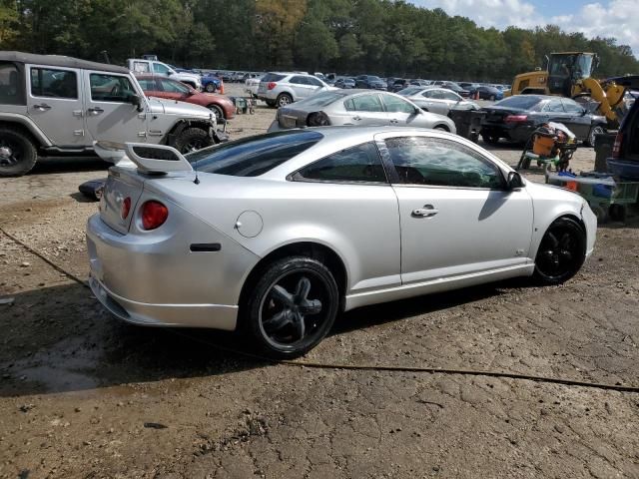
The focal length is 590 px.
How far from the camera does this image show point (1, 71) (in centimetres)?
908

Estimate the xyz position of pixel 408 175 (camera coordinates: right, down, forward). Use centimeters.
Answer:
(66, -47, 429)

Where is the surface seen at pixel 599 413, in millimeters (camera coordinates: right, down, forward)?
(1595, 992, 3332)

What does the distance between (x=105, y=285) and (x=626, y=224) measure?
7310mm

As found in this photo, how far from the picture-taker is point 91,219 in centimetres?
401

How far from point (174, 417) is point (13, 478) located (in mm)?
792

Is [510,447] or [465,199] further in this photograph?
[465,199]

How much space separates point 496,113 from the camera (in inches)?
637

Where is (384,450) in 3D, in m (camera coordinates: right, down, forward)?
(0.33, 1.05, 2.91)

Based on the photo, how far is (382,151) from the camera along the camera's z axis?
4227 millimetres

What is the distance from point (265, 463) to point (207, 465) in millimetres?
270

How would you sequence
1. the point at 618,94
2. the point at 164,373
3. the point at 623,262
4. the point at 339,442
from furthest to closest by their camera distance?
the point at 618,94 → the point at 623,262 → the point at 164,373 → the point at 339,442

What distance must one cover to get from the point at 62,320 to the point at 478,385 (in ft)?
9.68

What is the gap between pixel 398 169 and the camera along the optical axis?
427 cm

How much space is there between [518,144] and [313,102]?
7.24m

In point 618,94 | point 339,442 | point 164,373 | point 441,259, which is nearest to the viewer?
point 339,442

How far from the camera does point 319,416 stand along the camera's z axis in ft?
10.5

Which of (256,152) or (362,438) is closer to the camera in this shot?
(362,438)

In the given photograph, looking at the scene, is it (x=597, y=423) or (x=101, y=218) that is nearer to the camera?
(x=597, y=423)

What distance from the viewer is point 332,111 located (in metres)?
12.6

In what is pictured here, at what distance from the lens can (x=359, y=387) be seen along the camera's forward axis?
351 cm

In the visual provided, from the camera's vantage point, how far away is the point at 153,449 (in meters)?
2.84

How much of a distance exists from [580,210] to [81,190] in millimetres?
6521
